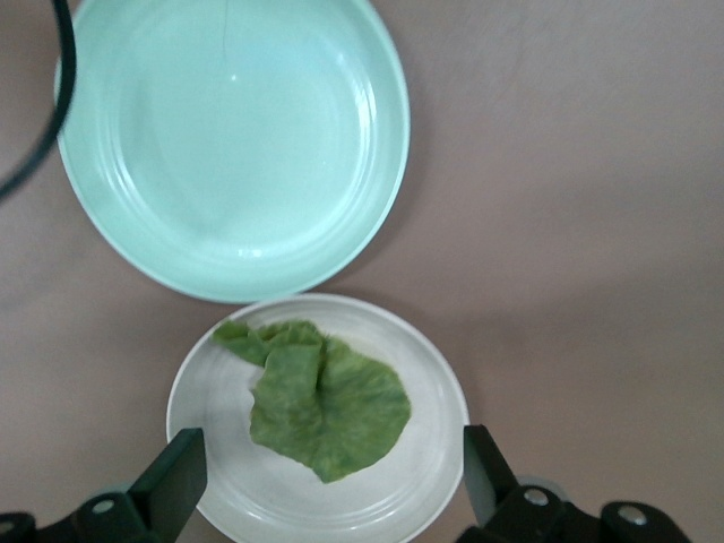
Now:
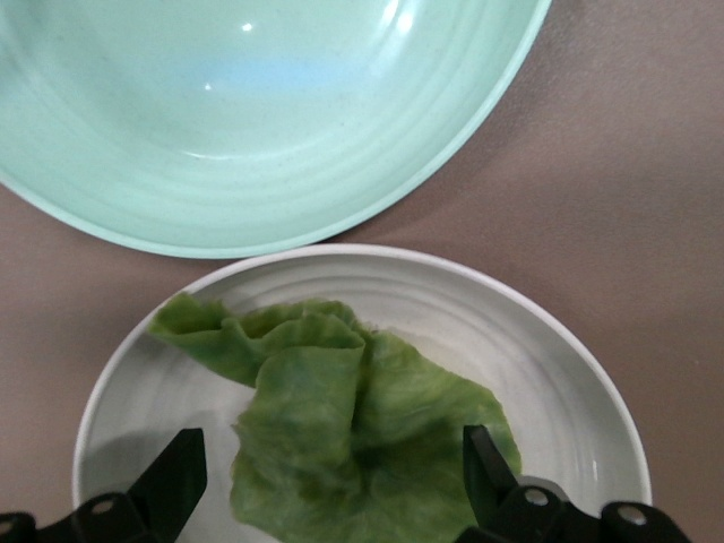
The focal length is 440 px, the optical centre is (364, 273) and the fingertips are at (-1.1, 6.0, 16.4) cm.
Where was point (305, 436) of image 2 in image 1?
[292, 391]
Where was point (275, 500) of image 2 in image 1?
[275, 428]
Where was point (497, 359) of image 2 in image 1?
[393, 348]
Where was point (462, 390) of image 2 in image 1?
[374, 366]
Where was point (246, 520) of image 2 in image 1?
[259, 442]
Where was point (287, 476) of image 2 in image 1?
[282, 414]
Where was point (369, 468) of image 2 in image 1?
[326, 409]
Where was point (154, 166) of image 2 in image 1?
[207, 251]
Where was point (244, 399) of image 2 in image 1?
[259, 373]
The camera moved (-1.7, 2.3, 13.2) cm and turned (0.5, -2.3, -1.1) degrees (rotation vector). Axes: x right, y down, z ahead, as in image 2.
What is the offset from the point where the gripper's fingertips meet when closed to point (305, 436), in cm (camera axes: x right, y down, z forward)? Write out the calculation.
Match in image 1: (292, 391)
Lens distortion: small
Corrected for the turn = (292, 391) rotated by (-0.5, 2.3, 1.1) degrees = (308, 393)
Disparity in y = 393 - 436 = -43 px
Pixels from centre = 393 - 273 = 120 px
Depth = (focal length * move down - pixels from centre * move ahead) / disparity = (440 * 2.3 - 120 * 13.2) / (-43) = (1012 - 1584) / (-43) = -572 / (-43) = 13.3 cm
Right of the camera = (x - centre x) * depth / focal length = (305 - 364) * 13.3 / 440 = -1.8 cm
Down from the camera = (y - centre y) * depth / focal length = (436 - 273) * 13.3 / 440 = 4.9 cm
From the fingertips = (right, down, depth) - fingertips = (-1.8, 4.9, 13.3) - (-1.1, 6.0, 16.4) = (-0.7, -1.1, -3.1) cm
If I closed now, would that point be between the fingertips? maybe
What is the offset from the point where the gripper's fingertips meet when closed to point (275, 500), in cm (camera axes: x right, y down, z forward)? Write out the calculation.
Match in image 1: (275, 428)
Lens distortion: small
Corrected for the turn = (275, 428) rotated by (-0.5, 2.3, 1.1) degrees = (290, 430)
Disparity in y = 430 - 500 = -70 px
Pixels from centre = 430 - 273 = 157 px
Depth = (focal length * move down - pixels from centre * move ahead) / disparity = (440 * 2.3 - 157 * 13.2) / (-70) = (1012 - 2072.4) / (-70) = -1060.4 / (-70) = 15.1 cm
Right of the camera = (x - centre x) * depth / focal length = (275 - 364) * 15.1 / 440 = -3.1 cm
Down from the camera = (y - centre y) * depth / focal length = (500 - 273) * 15.1 / 440 = 7.8 cm
From the fingertips = (right, down, depth) - fingertips = (-3.1, 7.8, 15.1) - (-1.1, 6.0, 16.4) = (-2.0, 1.8, -1.3) cm
If I closed now, would that point be between the fingertips? maybe
